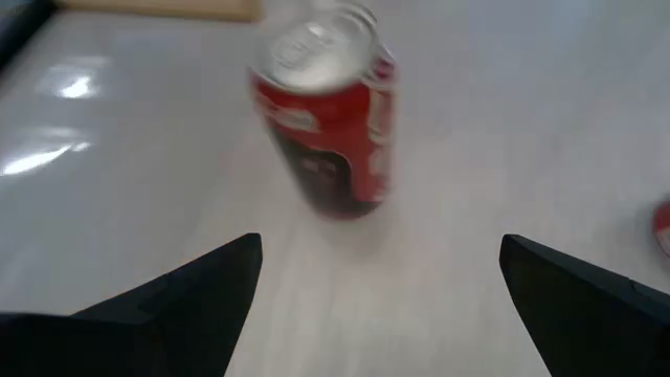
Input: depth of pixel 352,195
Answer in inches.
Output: 7.3
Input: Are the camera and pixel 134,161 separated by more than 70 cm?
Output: no
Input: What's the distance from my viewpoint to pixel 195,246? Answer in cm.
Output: 23.3
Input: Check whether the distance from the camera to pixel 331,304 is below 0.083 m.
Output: no
